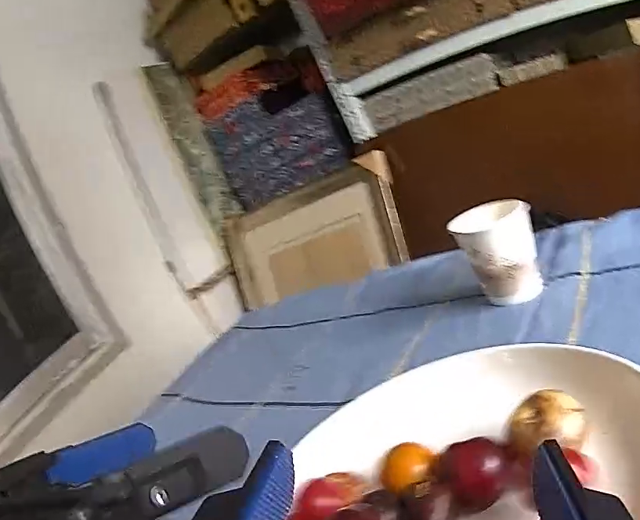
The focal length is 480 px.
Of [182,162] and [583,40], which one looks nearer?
[583,40]

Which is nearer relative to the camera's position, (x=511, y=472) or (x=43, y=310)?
(x=511, y=472)

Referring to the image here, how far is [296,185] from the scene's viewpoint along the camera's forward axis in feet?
5.483

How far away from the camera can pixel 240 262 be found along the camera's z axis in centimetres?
171.4

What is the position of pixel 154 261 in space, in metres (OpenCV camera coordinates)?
(-0.561, -0.009, 1.568)

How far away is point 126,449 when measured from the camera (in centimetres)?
21.6

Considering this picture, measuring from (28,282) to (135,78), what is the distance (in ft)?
2.584

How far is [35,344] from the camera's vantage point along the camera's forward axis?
4.292 ft

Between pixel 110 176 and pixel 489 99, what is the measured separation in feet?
3.893

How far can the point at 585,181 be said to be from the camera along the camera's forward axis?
1.062 metres

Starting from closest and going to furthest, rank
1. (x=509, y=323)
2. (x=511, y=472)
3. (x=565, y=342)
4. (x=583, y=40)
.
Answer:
(x=511, y=472) → (x=565, y=342) → (x=509, y=323) → (x=583, y=40)

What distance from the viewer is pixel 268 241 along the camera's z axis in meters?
1.620

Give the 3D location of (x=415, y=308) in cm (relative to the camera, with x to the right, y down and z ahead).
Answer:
(10.5, 5.3, 52.1)

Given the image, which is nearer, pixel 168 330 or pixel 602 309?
pixel 602 309

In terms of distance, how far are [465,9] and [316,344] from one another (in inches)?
38.35

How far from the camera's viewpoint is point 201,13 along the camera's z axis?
1.540m

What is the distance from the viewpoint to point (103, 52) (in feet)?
5.064

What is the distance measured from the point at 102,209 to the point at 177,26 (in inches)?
28.49

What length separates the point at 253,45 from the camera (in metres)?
1.702

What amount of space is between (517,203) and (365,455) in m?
0.269

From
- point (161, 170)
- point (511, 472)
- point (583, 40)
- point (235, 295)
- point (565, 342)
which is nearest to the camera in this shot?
point (511, 472)

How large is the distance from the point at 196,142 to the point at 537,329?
1607 mm

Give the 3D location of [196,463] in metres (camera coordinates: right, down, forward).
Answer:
(-0.040, 0.061, 0.137)
